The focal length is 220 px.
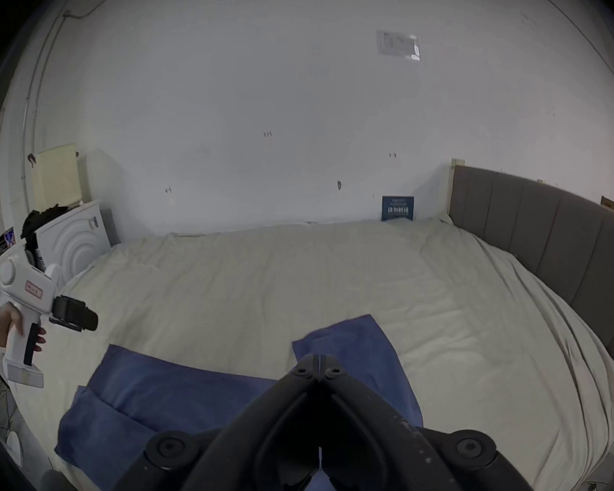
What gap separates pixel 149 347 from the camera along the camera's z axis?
350mm

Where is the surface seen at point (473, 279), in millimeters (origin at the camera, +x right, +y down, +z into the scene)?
(448, 83, 462)

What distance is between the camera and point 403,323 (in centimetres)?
38.1

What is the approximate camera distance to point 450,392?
0.23 m

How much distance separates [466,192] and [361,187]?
0.51m

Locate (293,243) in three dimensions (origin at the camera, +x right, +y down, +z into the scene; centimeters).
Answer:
(-5.2, -1.0, 81.7)

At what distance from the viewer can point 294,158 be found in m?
1.01

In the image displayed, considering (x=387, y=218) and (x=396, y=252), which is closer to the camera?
(x=396, y=252)

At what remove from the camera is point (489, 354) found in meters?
0.26

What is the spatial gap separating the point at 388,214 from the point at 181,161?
117.1 cm

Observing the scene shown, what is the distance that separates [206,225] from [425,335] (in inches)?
46.56

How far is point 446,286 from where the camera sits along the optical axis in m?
0.46

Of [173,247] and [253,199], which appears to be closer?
[173,247]

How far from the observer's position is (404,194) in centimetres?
103.7

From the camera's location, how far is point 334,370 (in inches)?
3.26

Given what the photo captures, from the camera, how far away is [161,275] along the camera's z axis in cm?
64.5

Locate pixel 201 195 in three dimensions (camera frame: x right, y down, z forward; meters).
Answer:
(-0.589, -0.286, 1.101)

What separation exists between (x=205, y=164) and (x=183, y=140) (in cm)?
20.6

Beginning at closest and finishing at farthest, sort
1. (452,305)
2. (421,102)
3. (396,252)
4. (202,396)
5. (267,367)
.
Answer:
(202,396)
(267,367)
(452,305)
(396,252)
(421,102)

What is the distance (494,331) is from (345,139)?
974 mm

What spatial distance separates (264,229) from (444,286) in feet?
2.63

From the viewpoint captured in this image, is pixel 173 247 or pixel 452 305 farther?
pixel 173 247

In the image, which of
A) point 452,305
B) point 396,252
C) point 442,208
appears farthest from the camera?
point 442,208
